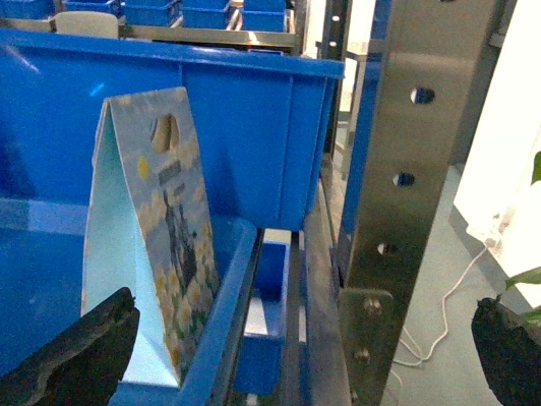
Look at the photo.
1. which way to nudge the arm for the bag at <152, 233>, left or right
left
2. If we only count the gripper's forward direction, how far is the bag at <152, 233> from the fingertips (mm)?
98
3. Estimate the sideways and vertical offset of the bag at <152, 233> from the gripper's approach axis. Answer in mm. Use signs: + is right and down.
[-71, 46]
